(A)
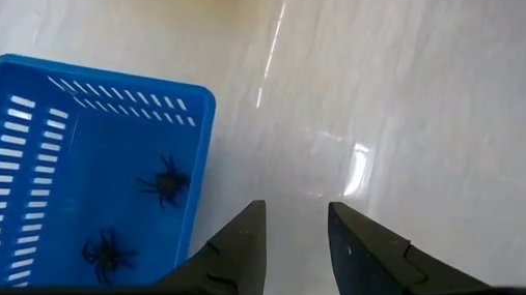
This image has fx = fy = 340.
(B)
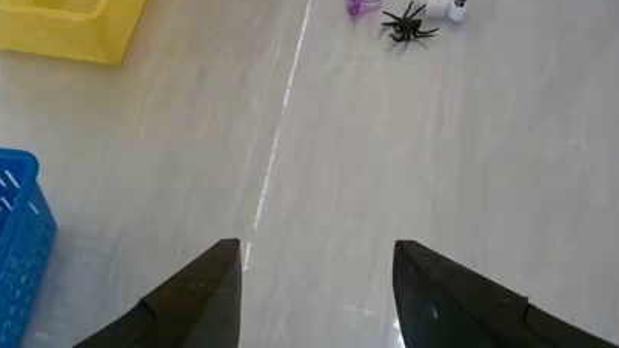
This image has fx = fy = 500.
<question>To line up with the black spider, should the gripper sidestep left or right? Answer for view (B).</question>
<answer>right</answer>
